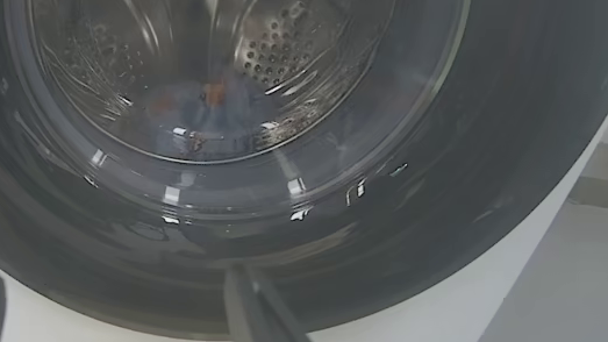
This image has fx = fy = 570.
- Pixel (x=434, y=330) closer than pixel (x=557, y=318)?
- yes
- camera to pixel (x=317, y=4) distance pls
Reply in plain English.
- Somewhere near 396 mm.
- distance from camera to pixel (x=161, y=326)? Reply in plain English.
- 427 mm or so.
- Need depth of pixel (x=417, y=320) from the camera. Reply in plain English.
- Depth: 538 mm.
